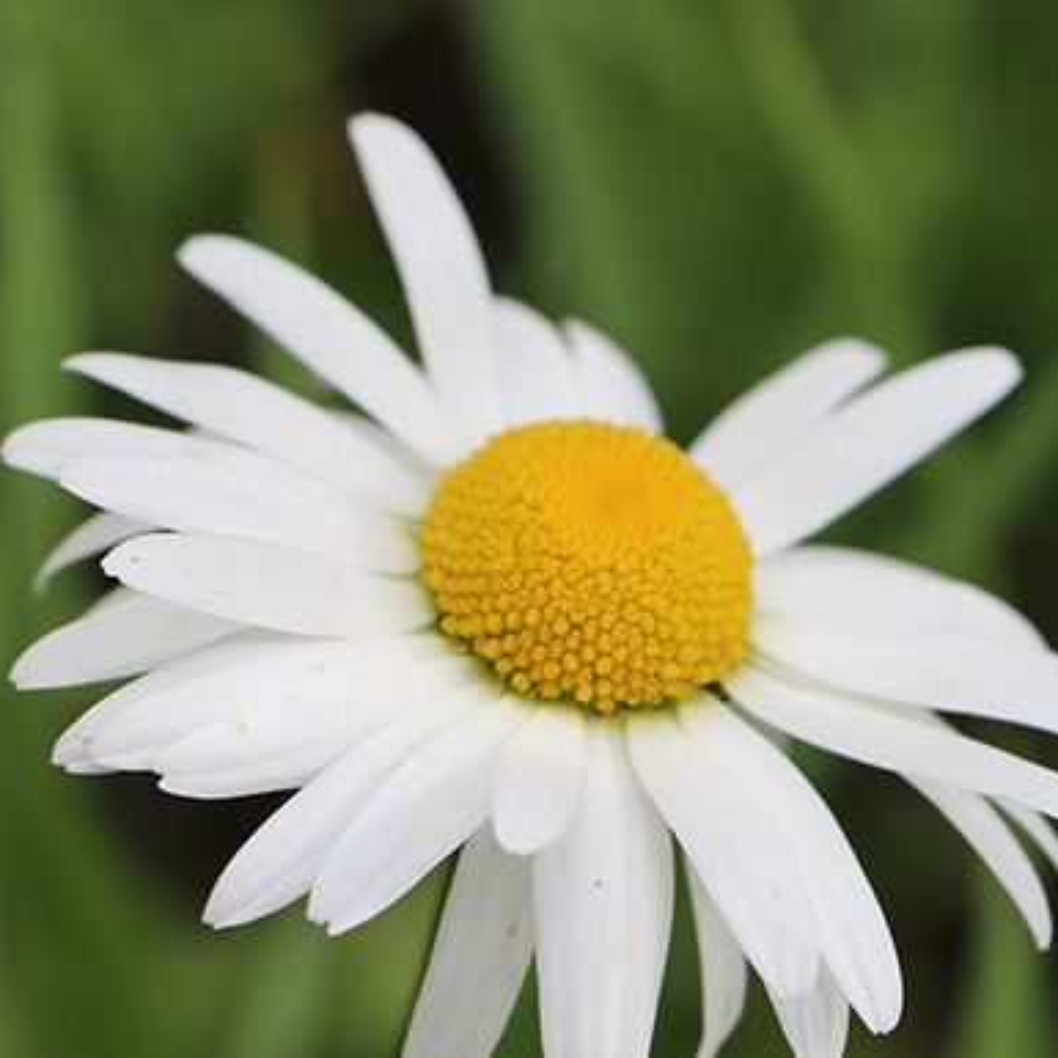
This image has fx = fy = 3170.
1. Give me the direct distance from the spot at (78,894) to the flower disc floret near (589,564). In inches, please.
around 2 in
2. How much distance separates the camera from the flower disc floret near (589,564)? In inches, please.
around 5 in
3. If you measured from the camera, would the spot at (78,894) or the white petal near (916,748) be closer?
the white petal near (916,748)
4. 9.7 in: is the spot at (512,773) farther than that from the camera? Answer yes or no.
no
